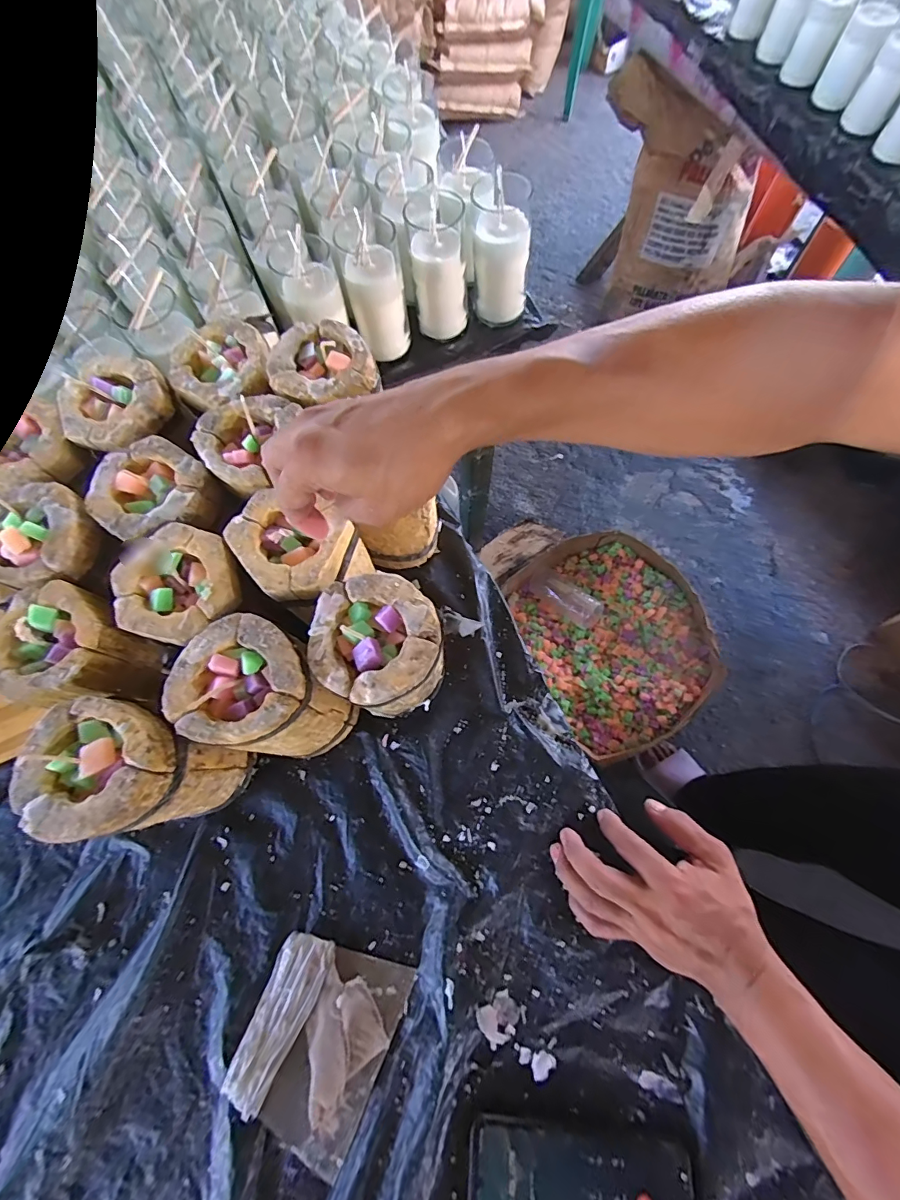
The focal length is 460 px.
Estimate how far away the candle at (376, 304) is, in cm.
55.5
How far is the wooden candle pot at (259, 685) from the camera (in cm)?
39.0
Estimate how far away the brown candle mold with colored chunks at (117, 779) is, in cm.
37.4
